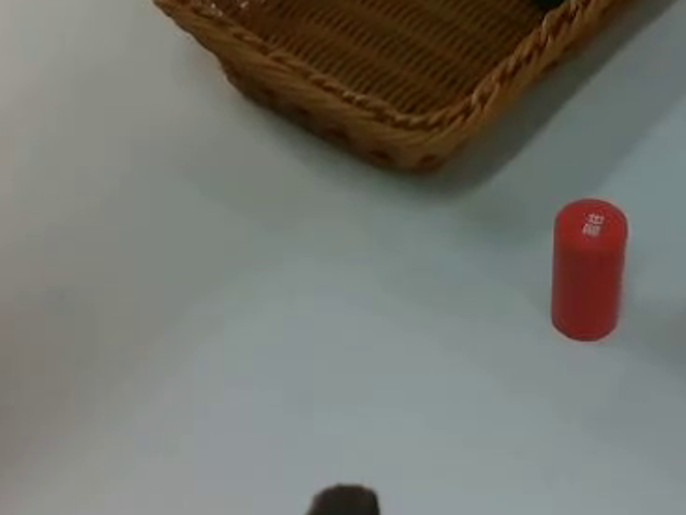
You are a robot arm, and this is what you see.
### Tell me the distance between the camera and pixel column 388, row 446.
45.0cm

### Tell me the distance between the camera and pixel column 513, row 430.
45.0cm

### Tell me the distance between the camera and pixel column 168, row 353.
49.1cm

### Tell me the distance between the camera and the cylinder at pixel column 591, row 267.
43.7cm

